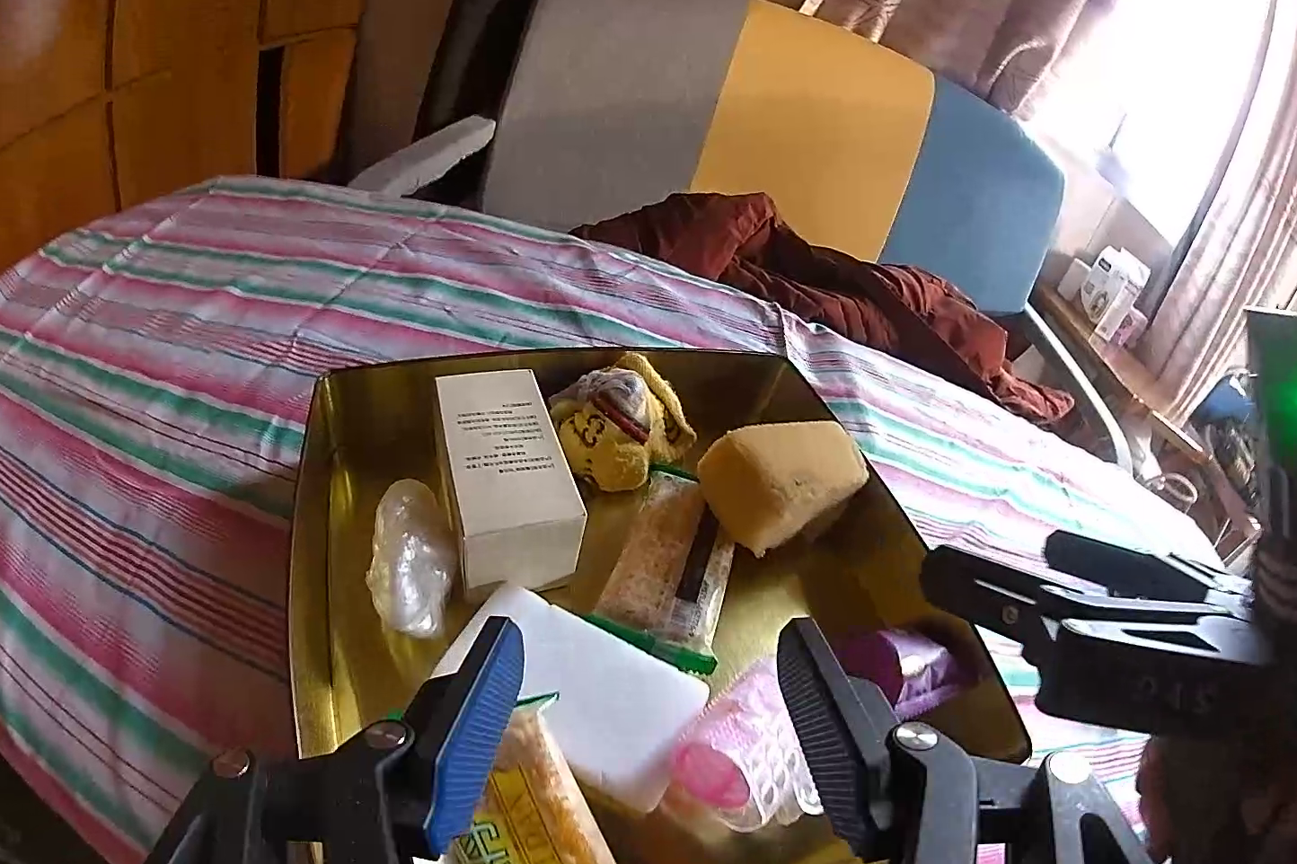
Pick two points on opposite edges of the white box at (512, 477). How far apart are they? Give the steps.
Real span ≈ 5.0 cm
Opposite edges: (450, 489), (568, 468)
Span in pixels = √((568 − 450)² + (489 − 468)²) = 120 px
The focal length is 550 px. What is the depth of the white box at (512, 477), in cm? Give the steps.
Depth = focal length × real span ÷ span in pixels = 550 × 5.0 ÷ 120 = 22.9 cm
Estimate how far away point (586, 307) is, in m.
0.408
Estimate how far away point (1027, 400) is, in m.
0.621
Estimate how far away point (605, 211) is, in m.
0.920
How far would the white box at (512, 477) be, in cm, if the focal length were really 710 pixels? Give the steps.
Depth = focal length × real span ÷ span in pixels = 710 × 5.0 ÷ 120 = 29.6 cm
